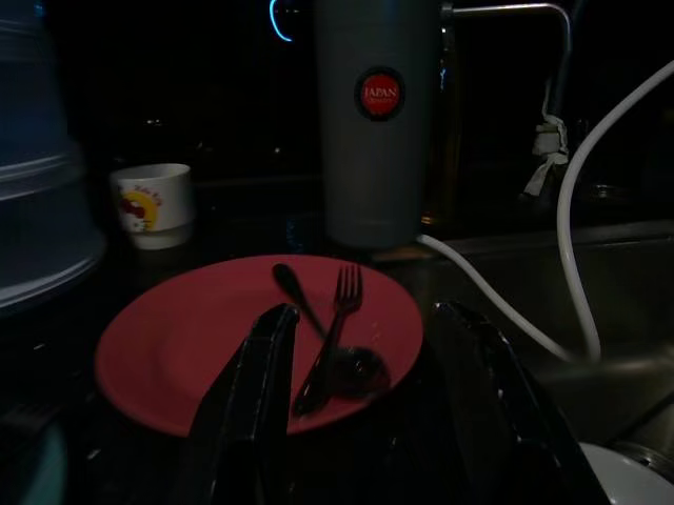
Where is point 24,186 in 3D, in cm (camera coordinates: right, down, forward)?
(-25.9, -5.1, 34.7)

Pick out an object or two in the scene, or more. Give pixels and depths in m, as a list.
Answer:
- plate (190, 337): 0.310 m
- fork (339, 316): 0.321 m

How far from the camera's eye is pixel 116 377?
246 millimetres

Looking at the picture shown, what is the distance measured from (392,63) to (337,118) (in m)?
0.07

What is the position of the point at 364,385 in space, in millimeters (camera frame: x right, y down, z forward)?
(14, 76, 239)

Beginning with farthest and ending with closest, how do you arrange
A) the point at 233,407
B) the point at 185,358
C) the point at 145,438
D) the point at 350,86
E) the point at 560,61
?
the point at 560,61 → the point at 350,86 → the point at 185,358 → the point at 145,438 → the point at 233,407

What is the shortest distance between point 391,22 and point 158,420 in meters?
0.36

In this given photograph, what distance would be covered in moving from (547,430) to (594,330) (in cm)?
36.2

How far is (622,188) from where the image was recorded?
0.61 meters

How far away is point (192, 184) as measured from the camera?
0.49 meters

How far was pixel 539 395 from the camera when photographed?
73 mm

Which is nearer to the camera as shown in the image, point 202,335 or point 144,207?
point 202,335

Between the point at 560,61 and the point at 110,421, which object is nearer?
the point at 110,421

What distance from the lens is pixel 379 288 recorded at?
0.35 meters

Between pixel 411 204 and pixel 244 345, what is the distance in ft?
1.29

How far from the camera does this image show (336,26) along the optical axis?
392 mm

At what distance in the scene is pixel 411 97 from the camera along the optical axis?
0.41m

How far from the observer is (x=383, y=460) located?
0.21m
